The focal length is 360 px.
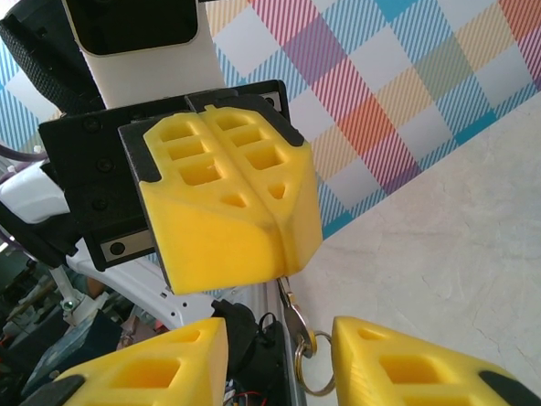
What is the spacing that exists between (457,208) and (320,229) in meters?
0.518

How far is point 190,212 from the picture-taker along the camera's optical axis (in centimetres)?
8.7

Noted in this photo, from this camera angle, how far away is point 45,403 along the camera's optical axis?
0.057m

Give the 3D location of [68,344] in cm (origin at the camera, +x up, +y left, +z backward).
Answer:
(-29.8, 42.5, -75.6)

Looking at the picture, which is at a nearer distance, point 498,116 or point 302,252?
point 302,252

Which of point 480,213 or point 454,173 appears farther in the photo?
point 454,173

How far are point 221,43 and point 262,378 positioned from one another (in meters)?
0.548

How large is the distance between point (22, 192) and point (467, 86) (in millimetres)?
743

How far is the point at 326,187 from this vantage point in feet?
2.477

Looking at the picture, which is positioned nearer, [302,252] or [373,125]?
[302,252]

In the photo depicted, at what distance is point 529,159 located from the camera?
521mm

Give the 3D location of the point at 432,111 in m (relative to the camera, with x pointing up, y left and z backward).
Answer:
(0.181, -0.320, -0.700)

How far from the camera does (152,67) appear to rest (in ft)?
0.438

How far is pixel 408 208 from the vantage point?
24.55 inches

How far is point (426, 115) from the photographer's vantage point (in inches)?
27.69

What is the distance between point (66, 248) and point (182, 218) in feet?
1.394

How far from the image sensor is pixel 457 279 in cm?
45.3

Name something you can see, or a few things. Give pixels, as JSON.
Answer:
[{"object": "key", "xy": [285, 294]}]
